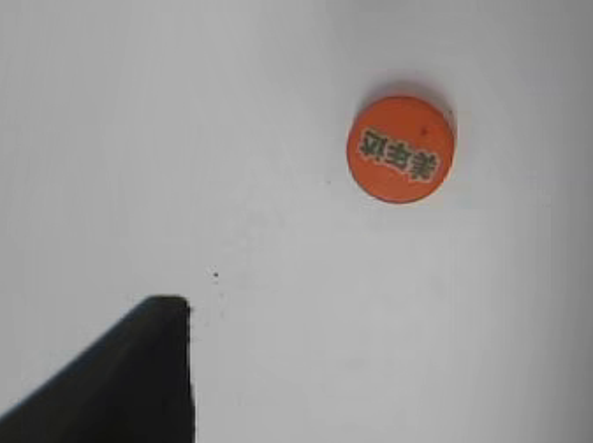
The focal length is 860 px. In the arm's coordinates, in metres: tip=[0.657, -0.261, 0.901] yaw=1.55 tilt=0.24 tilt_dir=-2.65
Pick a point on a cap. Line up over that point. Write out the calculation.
Cap: at (403, 150)
Where the gripper would land: (452, 177)
Offset right in the image ≈ -0.012 m
Offset up in the image ≈ 0.008 m
Image right, in the arm's axes = (cos(yaw), sin(yaw)) = (cos(1.55), sin(1.55)) = (0.021, 1.000)
Image up, in the arm's axes = (-sin(yaw), cos(yaw)) = (-1.000, 0.021)
Move = offset right * image right + offset up * image up = -0.012 * (0.021, 1.000) + 0.008 * (-1.000, 0.021) = (-0.008, -0.012) m
Goal = tip + move = (0.657, -0.261) + (-0.008, -0.012) = (0.649, -0.273) m
Distance to move = sqrt((-0.008)^2 + (-0.012)^2) = 0.014 m
Already lined up (within 0.02 m)? 0.014 < 0.02, so yes
